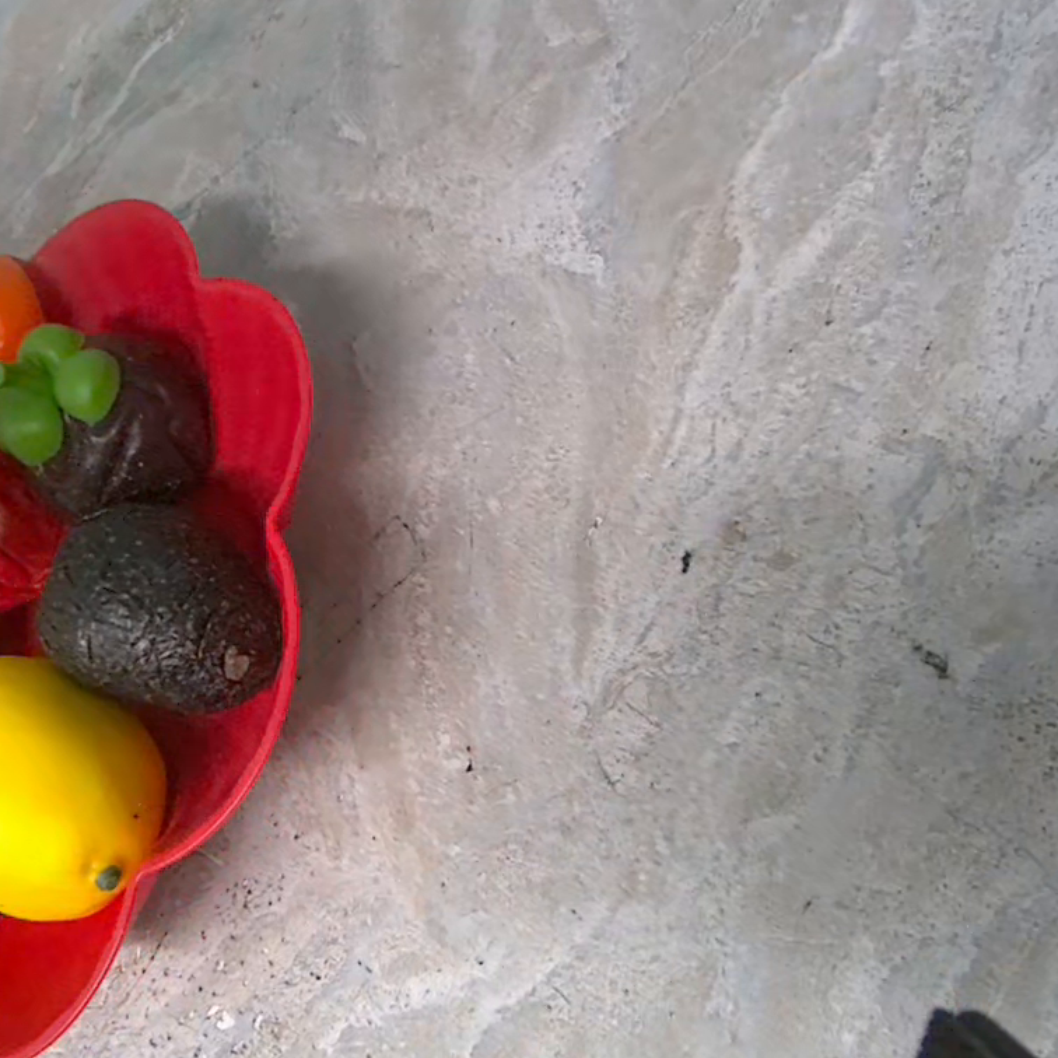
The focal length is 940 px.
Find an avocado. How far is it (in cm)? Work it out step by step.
Position in the image: (158, 619)
Edges: (52, 569), (282, 649)
Size in pixels = sqrt((282 - 52)**2 + (649 - 569)**2) = 244 px
Real size ~ 6.7 cm
Distance = focal length * real size / size in pixels = 940 * 6.7 / 244 = 25.8 cm
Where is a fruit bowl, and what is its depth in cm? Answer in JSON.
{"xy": [18, 974], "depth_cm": 25.6}
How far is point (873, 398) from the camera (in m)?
0.232
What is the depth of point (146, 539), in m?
0.259
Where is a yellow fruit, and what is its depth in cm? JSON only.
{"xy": [37, 770], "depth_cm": 24.3}
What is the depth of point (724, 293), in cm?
25.9
